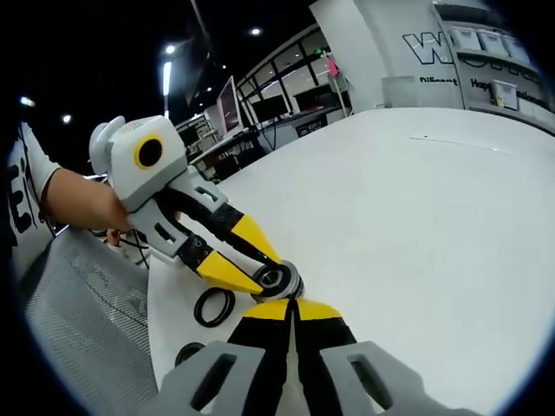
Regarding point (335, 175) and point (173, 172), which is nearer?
point (173, 172)

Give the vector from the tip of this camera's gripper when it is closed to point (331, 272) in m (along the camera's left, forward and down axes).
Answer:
(-0.034, 0.018, -0.012)

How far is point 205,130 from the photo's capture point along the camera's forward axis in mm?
4216

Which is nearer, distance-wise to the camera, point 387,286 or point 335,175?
point 387,286

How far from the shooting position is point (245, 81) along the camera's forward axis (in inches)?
154.43

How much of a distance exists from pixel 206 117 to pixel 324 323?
5.380m

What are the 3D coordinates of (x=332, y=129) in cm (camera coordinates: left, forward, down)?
(-17.9, 64.0, -32.2)

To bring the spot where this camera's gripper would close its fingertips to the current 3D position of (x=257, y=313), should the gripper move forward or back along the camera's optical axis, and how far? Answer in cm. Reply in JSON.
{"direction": "back", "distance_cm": 3.9}

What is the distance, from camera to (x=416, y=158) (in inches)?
9.50

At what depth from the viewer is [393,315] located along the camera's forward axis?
0.091m

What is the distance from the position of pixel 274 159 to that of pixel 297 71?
3.855 metres

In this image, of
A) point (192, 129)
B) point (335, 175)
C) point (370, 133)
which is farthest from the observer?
point (192, 129)

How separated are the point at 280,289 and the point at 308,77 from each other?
408.7cm

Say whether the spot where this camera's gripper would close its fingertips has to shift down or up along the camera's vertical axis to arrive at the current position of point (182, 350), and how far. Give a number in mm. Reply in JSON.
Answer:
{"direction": "down", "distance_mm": 46}

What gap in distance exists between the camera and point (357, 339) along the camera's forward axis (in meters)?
0.089

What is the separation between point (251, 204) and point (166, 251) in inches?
8.47

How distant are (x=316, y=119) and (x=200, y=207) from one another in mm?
2233

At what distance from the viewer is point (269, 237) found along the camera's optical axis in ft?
0.710

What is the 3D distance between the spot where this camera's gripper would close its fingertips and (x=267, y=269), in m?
0.030

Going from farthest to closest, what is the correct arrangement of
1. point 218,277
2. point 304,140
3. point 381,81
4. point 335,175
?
point 381,81, point 304,140, point 335,175, point 218,277

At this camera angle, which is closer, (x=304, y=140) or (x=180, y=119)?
(x=304, y=140)

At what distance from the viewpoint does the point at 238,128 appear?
68.5 cm

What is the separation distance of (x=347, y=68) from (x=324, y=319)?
279.0cm

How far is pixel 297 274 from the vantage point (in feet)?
0.432

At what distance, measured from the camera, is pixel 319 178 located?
30.6 centimetres

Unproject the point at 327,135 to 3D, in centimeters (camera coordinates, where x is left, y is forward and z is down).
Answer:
(-13.9, 57.0, -26.1)

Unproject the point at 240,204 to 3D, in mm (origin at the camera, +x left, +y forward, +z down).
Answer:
(86, 340, -17)
